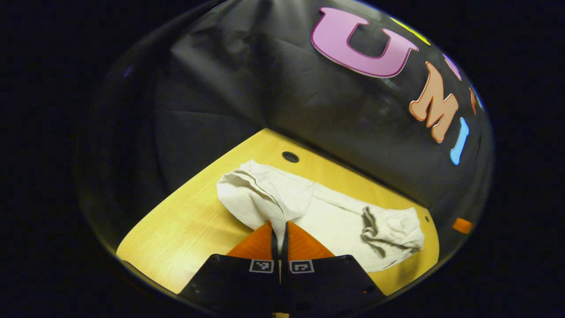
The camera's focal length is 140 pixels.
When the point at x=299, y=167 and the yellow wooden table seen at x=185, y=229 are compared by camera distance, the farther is the point at x=299, y=167.
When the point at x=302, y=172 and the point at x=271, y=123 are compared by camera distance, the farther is the point at x=271, y=123.
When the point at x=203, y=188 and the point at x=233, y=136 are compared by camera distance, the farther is the point at x=233, y=136.
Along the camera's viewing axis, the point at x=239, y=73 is 13 inches out.
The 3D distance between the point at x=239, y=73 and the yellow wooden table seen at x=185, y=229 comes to 17 inches.
